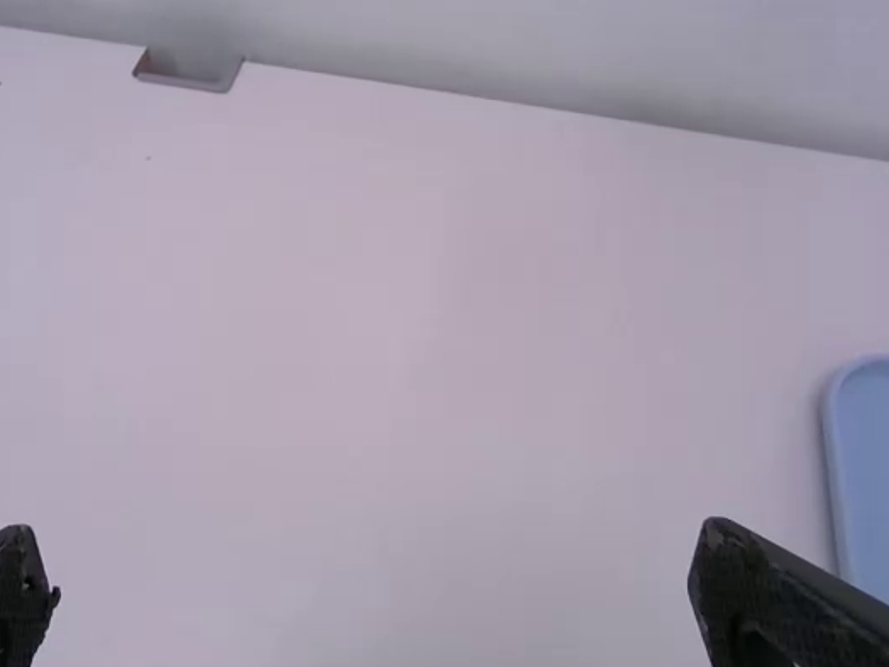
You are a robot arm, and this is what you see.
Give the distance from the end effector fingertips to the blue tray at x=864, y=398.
about 296 millimeters
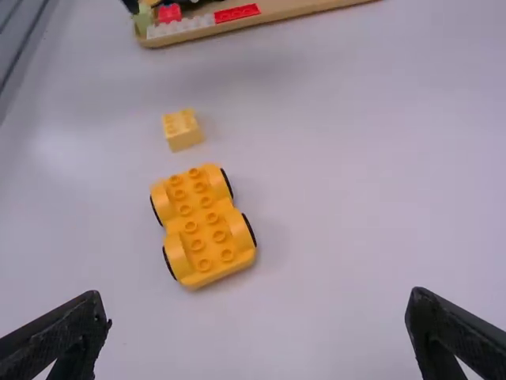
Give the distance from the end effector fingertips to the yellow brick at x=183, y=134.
about 223 millimeters
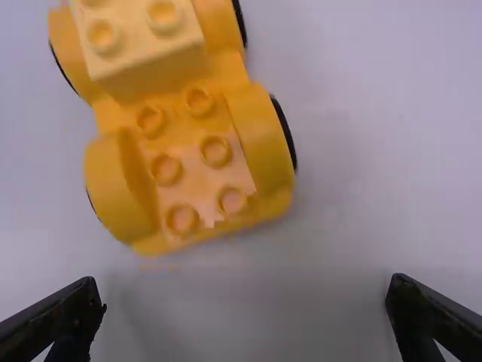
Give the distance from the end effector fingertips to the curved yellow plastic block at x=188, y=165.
about 44 millimeters
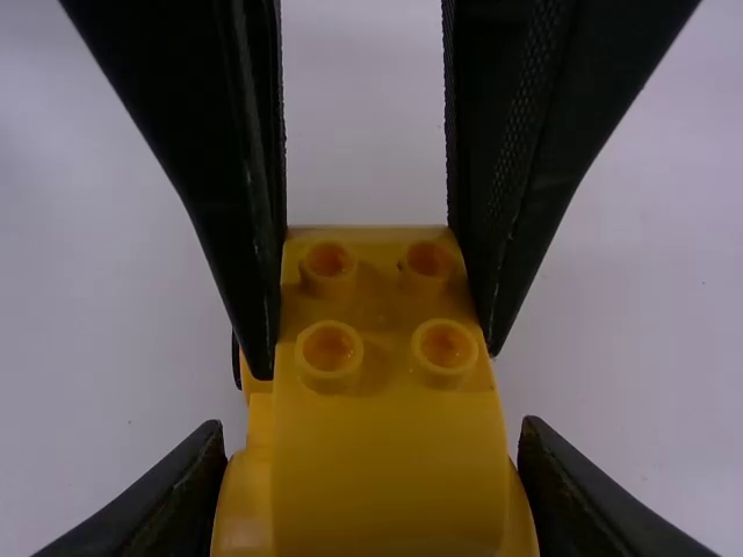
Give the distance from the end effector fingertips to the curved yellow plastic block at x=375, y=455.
about 37 millimeters
